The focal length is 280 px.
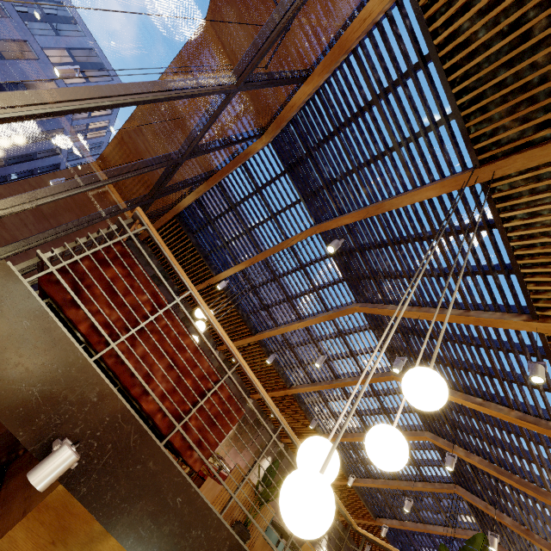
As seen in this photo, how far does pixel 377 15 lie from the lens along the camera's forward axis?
150 inches

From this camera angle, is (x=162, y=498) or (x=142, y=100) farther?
(x=142, y=100)

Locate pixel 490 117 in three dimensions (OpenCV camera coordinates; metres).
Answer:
(2.88, -2.12, 3.69)

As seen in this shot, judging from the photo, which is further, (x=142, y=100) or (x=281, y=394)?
(x=281, y=394)

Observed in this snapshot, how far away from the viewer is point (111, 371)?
8.27ft

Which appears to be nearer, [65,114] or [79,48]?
[65,114]

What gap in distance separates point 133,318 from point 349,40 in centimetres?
498

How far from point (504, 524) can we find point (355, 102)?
12.8 metres

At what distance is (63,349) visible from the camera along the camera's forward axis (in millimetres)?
2193

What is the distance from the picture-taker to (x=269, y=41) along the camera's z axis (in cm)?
335

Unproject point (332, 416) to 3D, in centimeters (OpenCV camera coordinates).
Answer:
(227, 559, 1094)

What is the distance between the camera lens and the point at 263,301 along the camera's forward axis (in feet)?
32.1

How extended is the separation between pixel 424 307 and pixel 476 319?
1182mm

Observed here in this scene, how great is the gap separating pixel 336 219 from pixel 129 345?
5421 mm

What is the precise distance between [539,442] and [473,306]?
3813 millimetres

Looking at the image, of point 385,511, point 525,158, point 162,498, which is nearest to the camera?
point 162,498

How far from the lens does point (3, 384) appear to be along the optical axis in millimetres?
1947

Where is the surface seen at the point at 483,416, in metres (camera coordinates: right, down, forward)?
(5.45, 3.69, 7.22)

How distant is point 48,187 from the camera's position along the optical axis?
395 cm

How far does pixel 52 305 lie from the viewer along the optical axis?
7.85 feet

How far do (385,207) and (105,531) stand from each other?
250 inches

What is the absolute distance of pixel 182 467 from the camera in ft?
19.5

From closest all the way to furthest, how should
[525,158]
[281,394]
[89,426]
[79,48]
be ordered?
[89,426] → [525,158] → [281,394] → [79,48]
